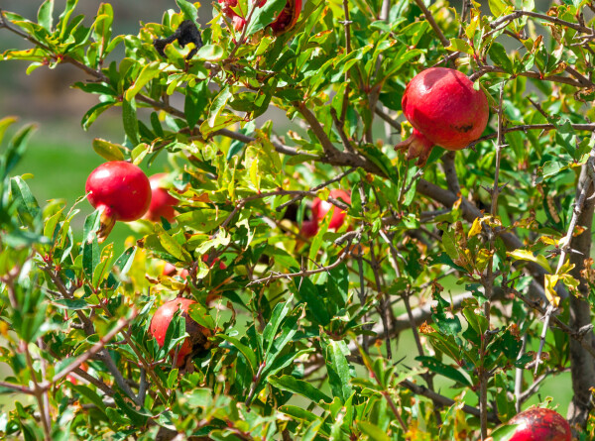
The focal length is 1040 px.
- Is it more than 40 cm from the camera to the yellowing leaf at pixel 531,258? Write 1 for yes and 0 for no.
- 1
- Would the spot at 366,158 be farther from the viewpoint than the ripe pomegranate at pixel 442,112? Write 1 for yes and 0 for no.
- 1
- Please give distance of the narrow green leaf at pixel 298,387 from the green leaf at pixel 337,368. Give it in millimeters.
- 41 mm.
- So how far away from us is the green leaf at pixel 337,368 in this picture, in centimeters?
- 95.9 cm.
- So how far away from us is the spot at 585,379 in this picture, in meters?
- 1.186 m.
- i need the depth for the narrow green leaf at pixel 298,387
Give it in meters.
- 0.946 m.
